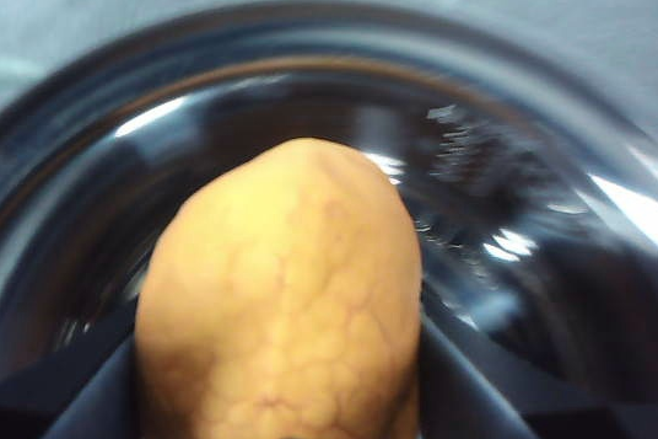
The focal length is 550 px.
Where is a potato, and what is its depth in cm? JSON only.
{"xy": [282, 316], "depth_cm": 8.8}
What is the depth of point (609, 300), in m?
0.165
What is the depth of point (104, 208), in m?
0.196
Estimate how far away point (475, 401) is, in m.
0.085
